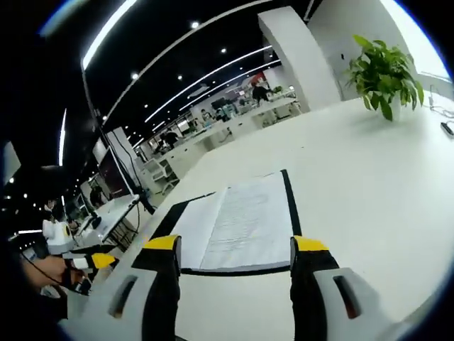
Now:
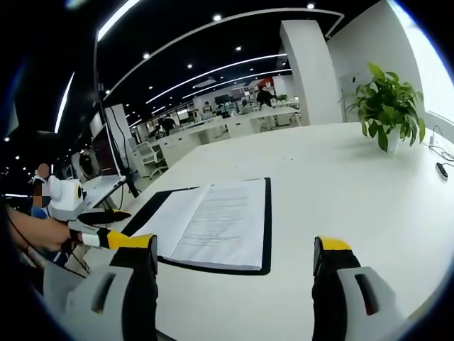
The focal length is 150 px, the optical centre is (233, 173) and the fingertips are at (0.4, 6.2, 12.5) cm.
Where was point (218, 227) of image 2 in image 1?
[244, 228]
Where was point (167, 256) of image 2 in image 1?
[196, 267]
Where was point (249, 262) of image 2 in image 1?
[283, 258]
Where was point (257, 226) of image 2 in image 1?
[283, 220]
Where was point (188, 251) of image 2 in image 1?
[217, 258]
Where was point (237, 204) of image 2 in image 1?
[259, 201]
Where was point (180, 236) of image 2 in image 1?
[206, 245]
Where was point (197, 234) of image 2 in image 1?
[224, 239]
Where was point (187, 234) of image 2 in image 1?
[213, 241]
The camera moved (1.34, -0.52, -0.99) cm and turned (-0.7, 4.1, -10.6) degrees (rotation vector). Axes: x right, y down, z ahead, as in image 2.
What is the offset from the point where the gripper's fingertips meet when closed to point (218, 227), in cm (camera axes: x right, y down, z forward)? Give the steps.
In image 1: (244, 228)
Lens distortion: small
Without the rotation = (244, 228) rotated by (0.7, -4.1, 10.6) degrees = (223, 226)
Parallax in x = 223 - 218 = 5 px, too small to triangulate
Estimated depth ≈ 31.8 cm
Right of the camera ≈ -3.3 cm
Down from the camera ≈ 11.9 cm
Offset = (right, down, depth) - fingertips = (-3.3, 11.9, 31.8) - (0.4, 6.2, 12.5) = (-3.7, 5.7, 19.3) cm
If I closed now, would that point be between the fingertips? no
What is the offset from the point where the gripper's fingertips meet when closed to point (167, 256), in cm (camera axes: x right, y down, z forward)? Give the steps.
In image 1: (196, 267)
Lens distortion: too large to triangulate
Estimated depth ≈ 26.6 cm
Right of the camera ≈ -14.1 cm
Down from the camera ≈ 17.9 cm
Offset = (right, down, depth) - fingertips = (-14.1, 17.9, 26.6) - (0.4, 6.2, 12.5) = (-14.5, 11.7, 14.1) cm
If I closed now, would that point be between the fingertips? no
